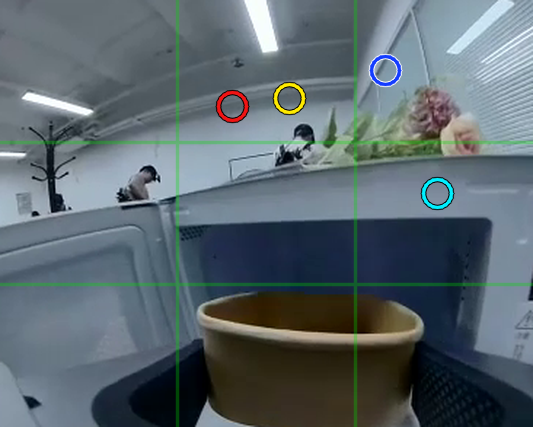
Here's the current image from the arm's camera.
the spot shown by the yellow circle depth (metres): 4.13
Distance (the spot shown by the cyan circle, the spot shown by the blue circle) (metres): 2.91
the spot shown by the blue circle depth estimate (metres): 2.14
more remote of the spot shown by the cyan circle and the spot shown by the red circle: spot shown by the red circle
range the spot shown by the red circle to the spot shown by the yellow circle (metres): 1.15
